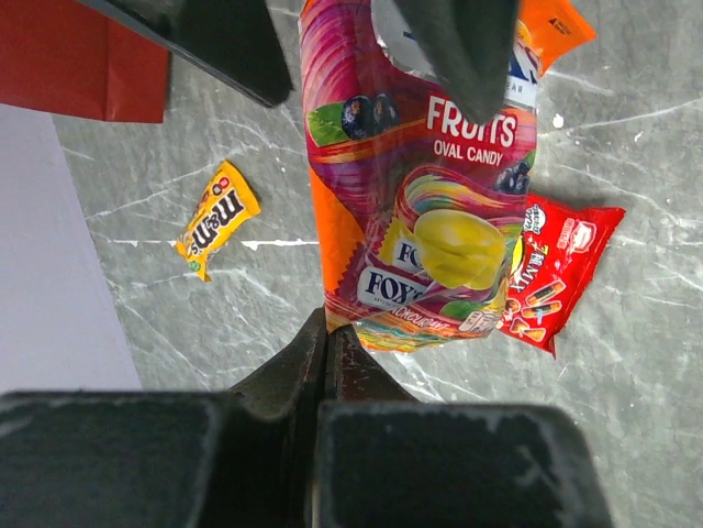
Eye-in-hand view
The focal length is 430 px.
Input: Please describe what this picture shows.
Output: A dark gripper is positioned at a colourful bag of fruit candy above a grey, marble-patterned surface, on which other brightly coloured snack packets are lying.
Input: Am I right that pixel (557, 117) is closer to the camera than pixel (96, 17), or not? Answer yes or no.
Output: yes
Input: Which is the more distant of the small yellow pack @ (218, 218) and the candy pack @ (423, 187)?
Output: Comparing the candy pack @ (423, 187) and the small yellow pack @ (218, 218), the more distant object is the small yellow pack.
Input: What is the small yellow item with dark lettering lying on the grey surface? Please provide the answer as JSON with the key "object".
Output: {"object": "packet of M&M's"}
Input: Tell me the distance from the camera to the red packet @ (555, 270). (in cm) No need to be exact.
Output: The distance between the camera and the red packet @ (555, 270) comes out to 28cm.
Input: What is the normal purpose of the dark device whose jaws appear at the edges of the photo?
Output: It is used for grasping and holding objects.
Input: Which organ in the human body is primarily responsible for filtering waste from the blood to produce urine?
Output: The kidney
